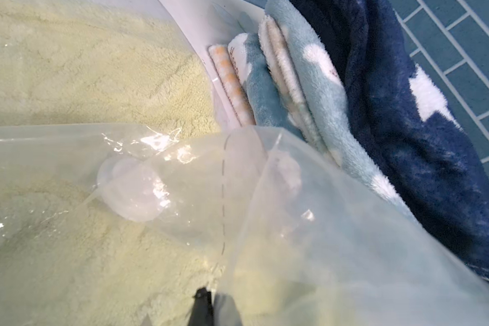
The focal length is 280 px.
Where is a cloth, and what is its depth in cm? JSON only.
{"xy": [404, 127], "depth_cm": 25.5}
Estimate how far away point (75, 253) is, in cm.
16.9
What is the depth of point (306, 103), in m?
0.31
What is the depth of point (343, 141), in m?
0.28
